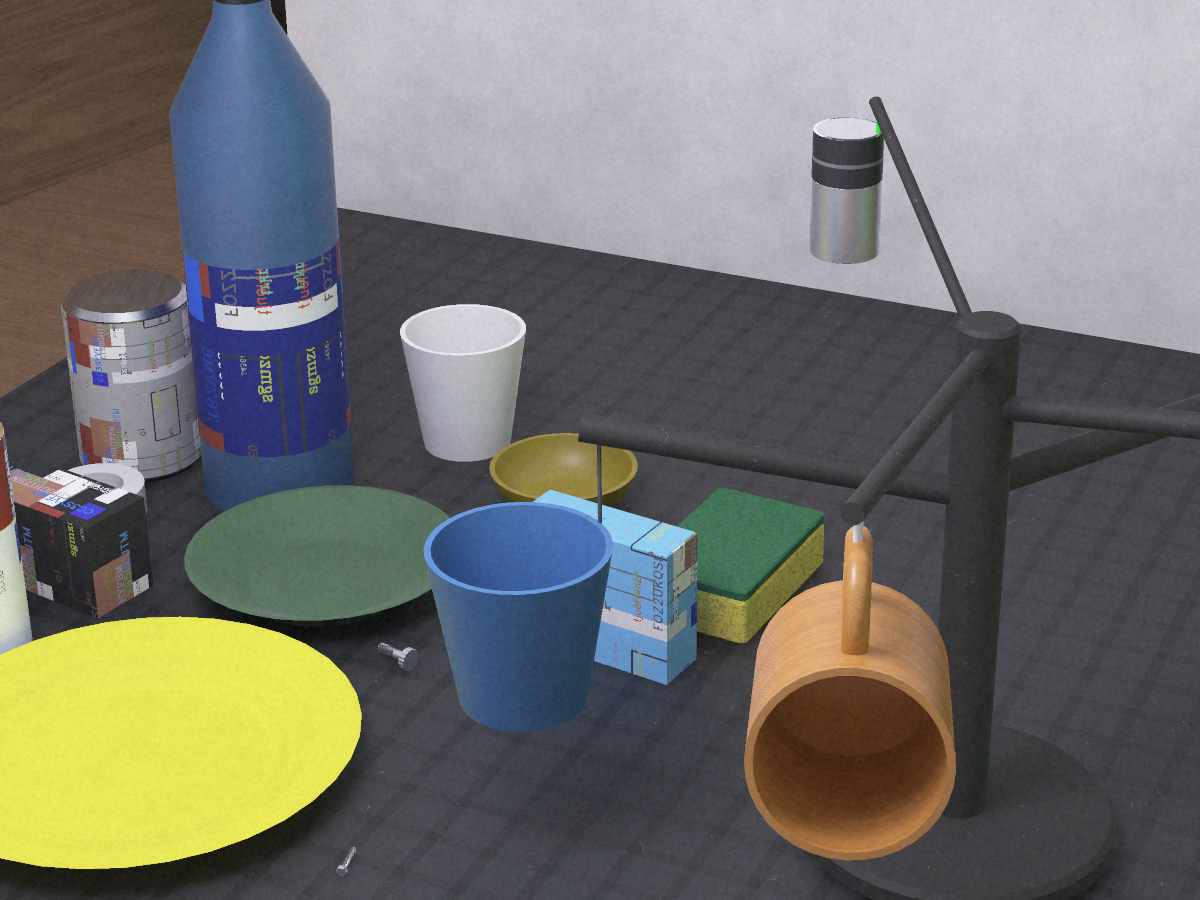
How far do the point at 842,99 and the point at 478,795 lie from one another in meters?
0.657

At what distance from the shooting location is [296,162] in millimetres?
1302

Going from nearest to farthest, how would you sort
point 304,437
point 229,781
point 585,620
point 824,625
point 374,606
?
1. point 824,625
2. point 585,620
3. point 229,781
4. point 374,606
5. point 304,437

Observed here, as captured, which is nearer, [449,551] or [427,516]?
[449,551]

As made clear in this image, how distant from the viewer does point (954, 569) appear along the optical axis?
104.2cm

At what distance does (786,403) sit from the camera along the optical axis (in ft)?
4.984

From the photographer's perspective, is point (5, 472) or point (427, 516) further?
point (427, 516)

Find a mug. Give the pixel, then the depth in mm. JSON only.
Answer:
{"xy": [851, 731], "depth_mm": 935}

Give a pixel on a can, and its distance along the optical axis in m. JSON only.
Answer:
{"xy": [132, 372], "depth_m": 1.395}

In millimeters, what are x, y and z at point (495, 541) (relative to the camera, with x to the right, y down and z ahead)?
(-47, 41, 1077)

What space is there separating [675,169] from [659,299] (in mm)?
96

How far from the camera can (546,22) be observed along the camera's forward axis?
1.689 metres

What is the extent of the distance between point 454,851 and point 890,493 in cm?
26.1

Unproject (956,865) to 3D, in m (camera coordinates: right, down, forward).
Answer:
(0.157, 0.184, 1.065)

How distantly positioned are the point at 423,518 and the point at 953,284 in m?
0.418

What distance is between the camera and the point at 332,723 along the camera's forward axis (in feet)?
3.835

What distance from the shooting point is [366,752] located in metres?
1.175

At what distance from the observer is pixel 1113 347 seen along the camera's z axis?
1.590m

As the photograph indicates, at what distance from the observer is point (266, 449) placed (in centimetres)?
136.9
